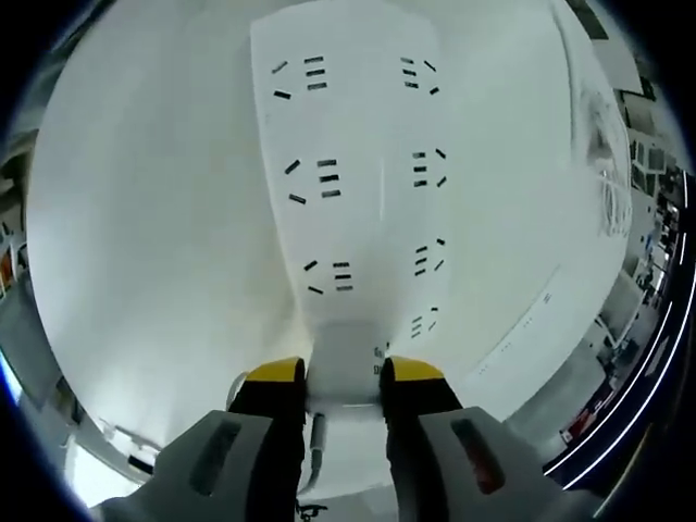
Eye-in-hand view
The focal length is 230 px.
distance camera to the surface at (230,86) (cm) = 8.0
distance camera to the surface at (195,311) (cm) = 13.1
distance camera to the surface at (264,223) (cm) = 11.6
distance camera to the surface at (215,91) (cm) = 8.0
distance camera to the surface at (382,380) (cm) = 8.8
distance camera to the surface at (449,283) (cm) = 15.7
